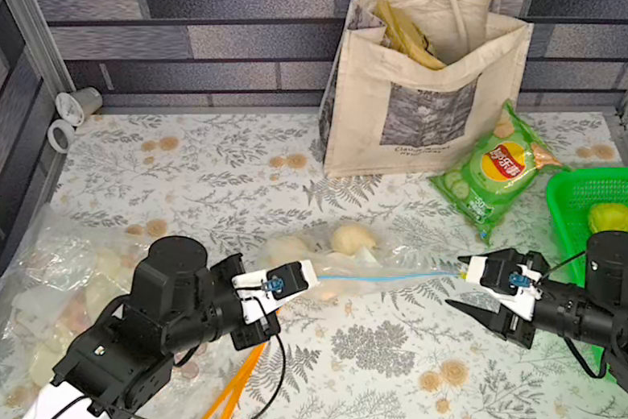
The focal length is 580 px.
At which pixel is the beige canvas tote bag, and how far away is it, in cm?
(412, 80), 91.1 cm
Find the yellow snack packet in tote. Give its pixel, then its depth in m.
(402, 32), 0.969 m
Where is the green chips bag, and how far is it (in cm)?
(481, 187), 101.4 cm
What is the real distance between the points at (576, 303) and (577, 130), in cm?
67.9
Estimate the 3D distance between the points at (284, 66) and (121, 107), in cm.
37.7
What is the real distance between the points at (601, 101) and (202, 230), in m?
0.89
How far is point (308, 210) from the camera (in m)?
1.08
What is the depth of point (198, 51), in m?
1.16
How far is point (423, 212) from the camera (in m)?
1.07
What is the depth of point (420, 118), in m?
0.98
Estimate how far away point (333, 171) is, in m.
1.12
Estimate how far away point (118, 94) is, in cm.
124.4
